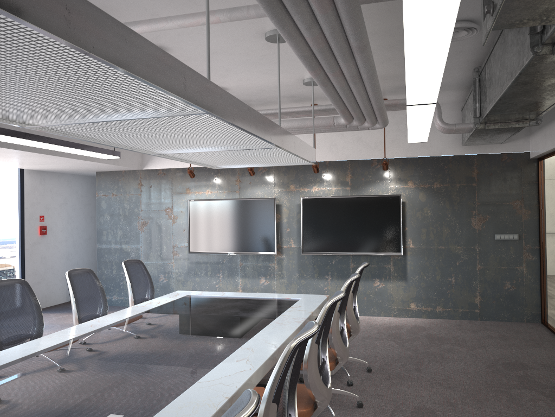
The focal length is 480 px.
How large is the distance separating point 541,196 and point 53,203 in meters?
8.49

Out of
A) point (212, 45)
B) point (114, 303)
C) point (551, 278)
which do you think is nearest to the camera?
point (212, 45)

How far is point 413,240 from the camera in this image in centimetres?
760

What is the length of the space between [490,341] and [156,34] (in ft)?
17.6

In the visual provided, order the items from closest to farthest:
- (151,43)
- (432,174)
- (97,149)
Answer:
(151,43), (97,149), (432,174)

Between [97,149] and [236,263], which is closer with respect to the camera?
[97,149]

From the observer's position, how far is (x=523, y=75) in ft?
11.7

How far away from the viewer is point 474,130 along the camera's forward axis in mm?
5987

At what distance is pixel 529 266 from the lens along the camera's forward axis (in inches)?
282

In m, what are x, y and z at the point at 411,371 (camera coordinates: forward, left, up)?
(5.06, -1.41, -1.71)

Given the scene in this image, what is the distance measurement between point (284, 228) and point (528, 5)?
608 centimetres

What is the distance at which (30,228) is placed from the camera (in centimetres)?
869

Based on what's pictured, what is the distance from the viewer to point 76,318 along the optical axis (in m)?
4.55

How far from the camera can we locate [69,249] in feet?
31.7

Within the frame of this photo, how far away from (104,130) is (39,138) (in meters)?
1.94

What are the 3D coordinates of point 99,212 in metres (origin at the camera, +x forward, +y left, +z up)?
(9.13, 3.37, -0.07)

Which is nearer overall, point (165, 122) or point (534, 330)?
point (165, 122)

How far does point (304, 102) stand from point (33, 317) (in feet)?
15.6

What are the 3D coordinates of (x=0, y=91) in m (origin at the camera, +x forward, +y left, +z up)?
(2.38, 1.37, 0.58)

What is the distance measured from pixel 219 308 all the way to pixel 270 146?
1694 mm

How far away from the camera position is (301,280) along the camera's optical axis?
808cm

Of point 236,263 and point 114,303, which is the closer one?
point 236,263

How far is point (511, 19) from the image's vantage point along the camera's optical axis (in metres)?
2.50
